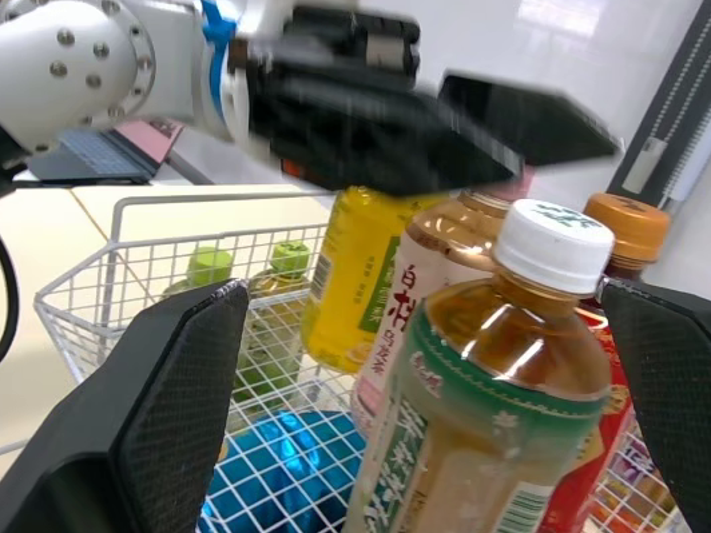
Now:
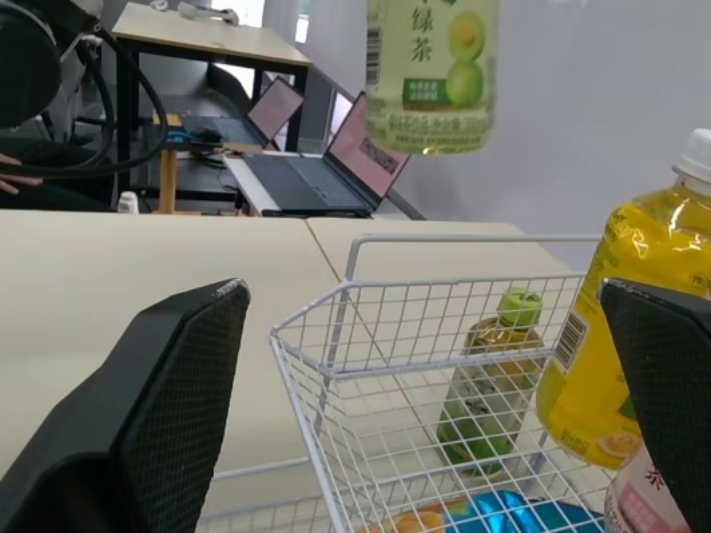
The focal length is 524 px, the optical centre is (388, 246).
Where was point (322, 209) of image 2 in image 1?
[91, 177]
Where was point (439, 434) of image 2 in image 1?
hidden
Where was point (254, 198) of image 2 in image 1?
hidden
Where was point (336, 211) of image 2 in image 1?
[107, 179]
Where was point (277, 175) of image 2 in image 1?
hidden
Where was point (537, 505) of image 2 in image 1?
[307, 416]
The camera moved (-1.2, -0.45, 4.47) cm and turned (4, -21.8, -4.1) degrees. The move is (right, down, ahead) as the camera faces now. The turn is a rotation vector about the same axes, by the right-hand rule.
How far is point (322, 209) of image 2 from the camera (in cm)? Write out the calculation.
Same point in image 1: (91, 177)
Lens distortion: small
With the camera's turn undone = (91, 177) rotated by (-4, 21.8, 4.1) degrees = (321, 209)
Parallax in x = 321 − 322 = -1 px, too small to triangulate
Depth by eye ≈ 106.2 cm
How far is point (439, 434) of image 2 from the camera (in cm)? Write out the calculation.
Same point in image 1: hidden, so can't triangulate
Depth by eye ≈ 40.7 cm
